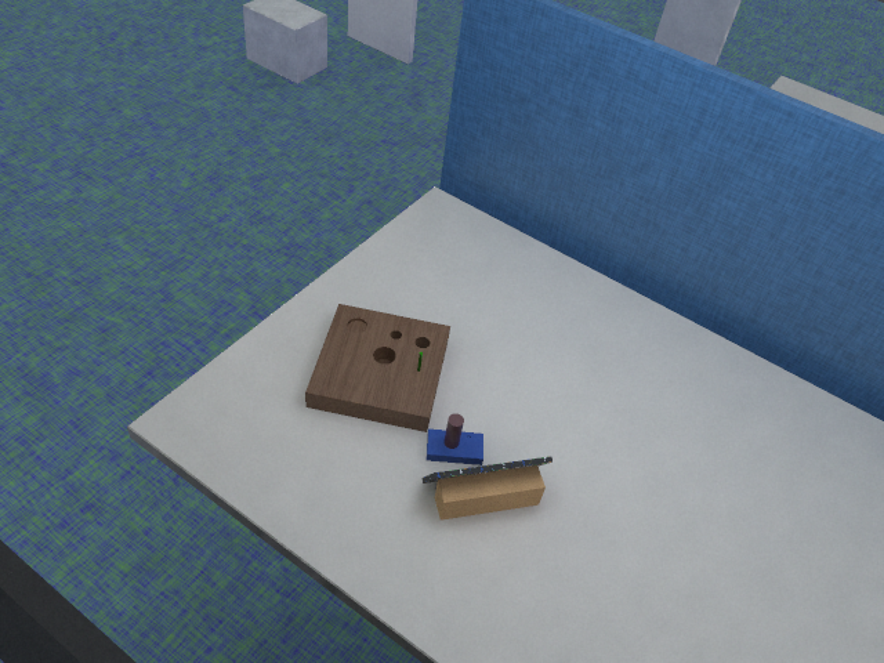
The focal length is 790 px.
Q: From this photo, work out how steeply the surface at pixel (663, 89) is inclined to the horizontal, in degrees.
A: 90
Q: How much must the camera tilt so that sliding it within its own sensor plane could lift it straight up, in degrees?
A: 47
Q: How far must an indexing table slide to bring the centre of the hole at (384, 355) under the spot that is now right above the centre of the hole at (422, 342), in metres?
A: 0.064
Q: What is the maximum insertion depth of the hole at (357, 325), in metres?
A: 0.006
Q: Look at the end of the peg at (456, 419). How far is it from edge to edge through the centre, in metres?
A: 0.022
